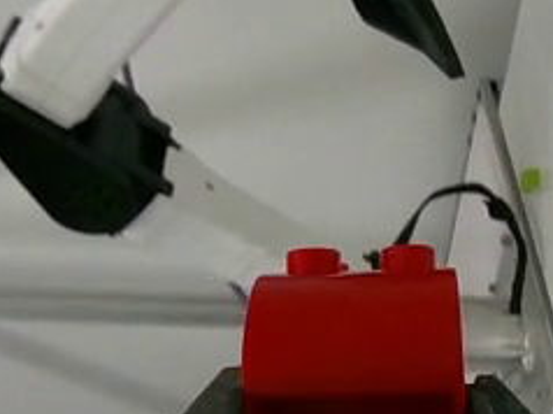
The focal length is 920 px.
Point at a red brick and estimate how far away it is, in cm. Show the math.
Pixel: (354, 382)
Endpoints: (242, 380), (463, 380)
Span in the image = 463 - 242 = 221 px
Real span ≈ 3.2 cm
Distance from the camera = focal length · real span / span in the image = 920 · 3.2 / 221 = 13.3 cm
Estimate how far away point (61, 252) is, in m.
1.16
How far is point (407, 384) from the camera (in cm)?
13.1
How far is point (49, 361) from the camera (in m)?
1.29
